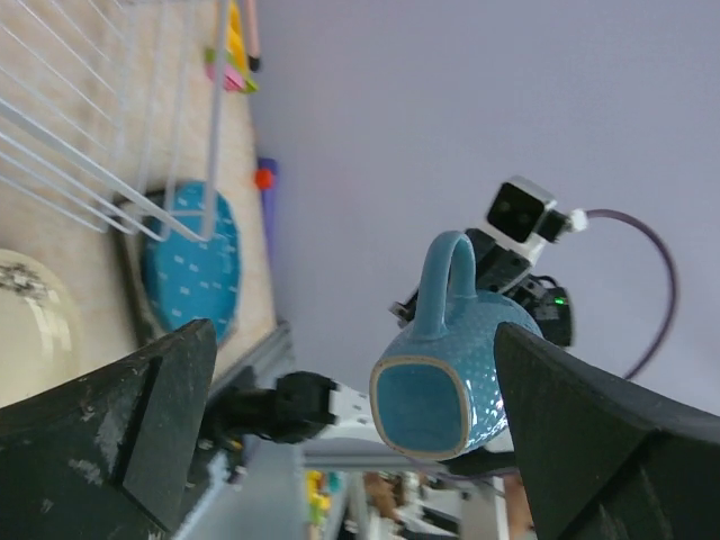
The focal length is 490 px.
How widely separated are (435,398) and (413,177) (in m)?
0.709

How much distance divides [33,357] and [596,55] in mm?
886

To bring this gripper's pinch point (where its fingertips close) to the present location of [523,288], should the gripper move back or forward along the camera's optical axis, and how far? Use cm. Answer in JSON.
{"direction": "forward", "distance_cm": 23.2}

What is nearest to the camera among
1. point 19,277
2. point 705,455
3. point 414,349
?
point 705,455

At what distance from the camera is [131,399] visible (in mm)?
92

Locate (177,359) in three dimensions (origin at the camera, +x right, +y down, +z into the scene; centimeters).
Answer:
(-4.4, 2.1, 11.6)

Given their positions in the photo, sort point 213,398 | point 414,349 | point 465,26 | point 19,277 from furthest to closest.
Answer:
point 465,26 → point 213,398 → point 19,277 → point 414,349

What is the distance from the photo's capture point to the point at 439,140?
869 millimetres

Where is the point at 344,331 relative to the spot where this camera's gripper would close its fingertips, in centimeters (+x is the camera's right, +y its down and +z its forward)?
(-2.8, 10.2, 81.6)

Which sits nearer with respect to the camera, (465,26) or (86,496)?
(86,496)

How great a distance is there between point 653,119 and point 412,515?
48.08 inches

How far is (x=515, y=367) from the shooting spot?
127 millimetres

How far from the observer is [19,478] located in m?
0.061

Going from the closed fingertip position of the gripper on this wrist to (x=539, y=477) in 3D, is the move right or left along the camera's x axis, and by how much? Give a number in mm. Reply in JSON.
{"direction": "right", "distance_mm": 44}

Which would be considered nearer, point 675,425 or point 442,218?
point 675,425

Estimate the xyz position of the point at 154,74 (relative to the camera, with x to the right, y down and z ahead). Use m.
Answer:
(-0.240, -0.228, 0.560)

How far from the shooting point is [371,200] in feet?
2.980

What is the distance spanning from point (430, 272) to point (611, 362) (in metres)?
0.780

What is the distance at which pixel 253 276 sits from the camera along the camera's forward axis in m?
0.824

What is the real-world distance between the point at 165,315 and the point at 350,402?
0.280 metres

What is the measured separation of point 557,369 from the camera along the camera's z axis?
0.102m

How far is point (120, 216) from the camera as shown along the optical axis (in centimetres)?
46.9

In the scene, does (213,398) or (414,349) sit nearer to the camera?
(414,349)

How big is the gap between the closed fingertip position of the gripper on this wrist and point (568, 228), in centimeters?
30.8

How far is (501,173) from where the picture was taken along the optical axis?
2.836 ft

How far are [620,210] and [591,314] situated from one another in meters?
0.189

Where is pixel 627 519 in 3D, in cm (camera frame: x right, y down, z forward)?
(4.2, 3.9, 7.7)
